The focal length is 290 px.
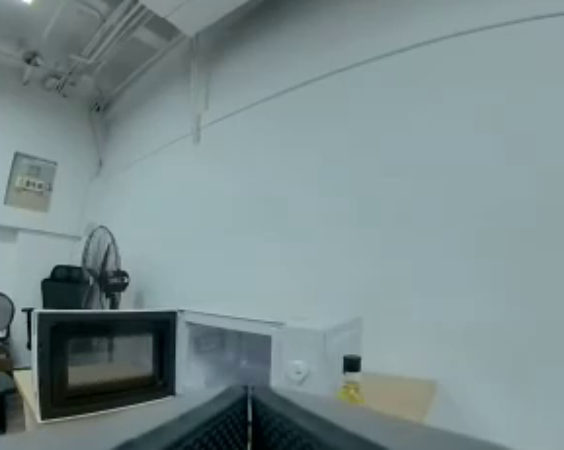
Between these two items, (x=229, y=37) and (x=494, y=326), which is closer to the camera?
(x=494, y=326)

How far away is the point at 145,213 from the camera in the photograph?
2120mm

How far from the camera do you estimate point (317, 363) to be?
501 mm

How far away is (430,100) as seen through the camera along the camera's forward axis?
3.636 ft

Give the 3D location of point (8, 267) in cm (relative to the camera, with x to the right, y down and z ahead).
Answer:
(-253.3, 39.3, 208.4)

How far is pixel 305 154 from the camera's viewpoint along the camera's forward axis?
1.399 m

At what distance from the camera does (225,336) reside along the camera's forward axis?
89.7cm

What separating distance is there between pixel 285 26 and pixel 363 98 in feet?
2.788

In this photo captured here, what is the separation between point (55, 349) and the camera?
0.479m

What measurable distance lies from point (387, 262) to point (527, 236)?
0.501 m

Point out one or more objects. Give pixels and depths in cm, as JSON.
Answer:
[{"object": "microwave", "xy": [241, 349], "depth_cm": 92.0}]

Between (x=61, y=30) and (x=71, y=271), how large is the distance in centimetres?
228.6

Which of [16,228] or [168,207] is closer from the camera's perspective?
[168,207]

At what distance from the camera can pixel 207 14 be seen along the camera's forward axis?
169.6 cm

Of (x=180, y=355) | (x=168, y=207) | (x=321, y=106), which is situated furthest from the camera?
(x=168, y=207)

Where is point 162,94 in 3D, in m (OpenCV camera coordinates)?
(-1.029, -1.160, 2.348)

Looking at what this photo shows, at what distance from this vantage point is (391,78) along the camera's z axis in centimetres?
122.2

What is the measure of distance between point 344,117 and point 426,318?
92.0cm
